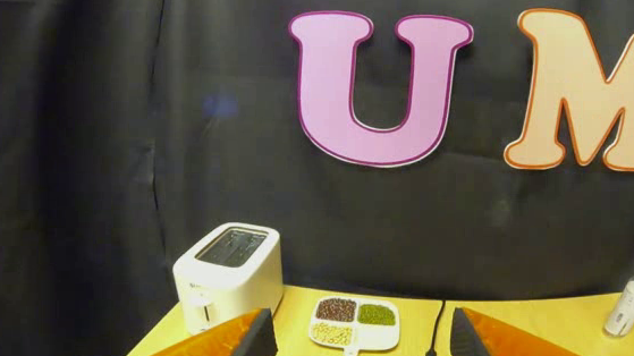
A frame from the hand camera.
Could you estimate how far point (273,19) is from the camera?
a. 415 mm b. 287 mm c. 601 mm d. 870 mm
c
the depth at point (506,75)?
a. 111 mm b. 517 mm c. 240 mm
b
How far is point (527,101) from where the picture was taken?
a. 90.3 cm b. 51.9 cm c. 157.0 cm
b
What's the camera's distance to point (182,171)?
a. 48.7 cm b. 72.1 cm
b
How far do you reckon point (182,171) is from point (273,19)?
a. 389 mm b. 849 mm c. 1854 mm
a
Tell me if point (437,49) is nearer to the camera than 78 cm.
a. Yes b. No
a
